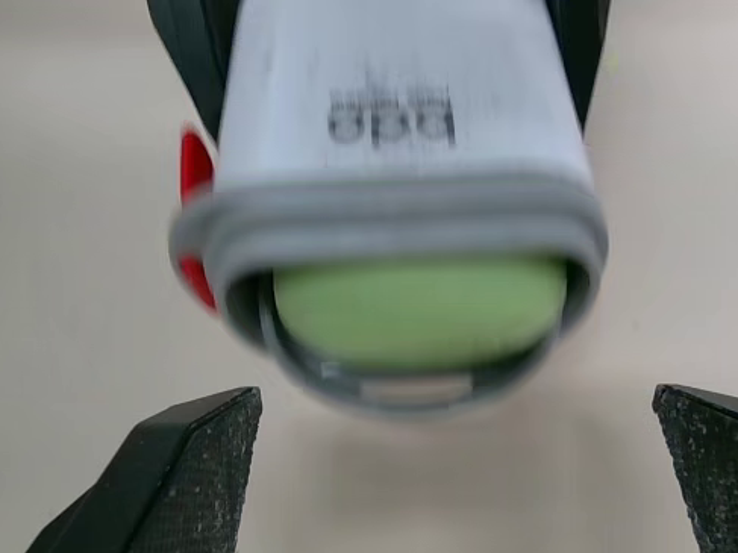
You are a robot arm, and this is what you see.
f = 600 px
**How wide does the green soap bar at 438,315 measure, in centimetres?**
1.7 cm

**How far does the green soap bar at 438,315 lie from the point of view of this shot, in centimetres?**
8.8 cm

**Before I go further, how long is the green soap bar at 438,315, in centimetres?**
4.2 cm

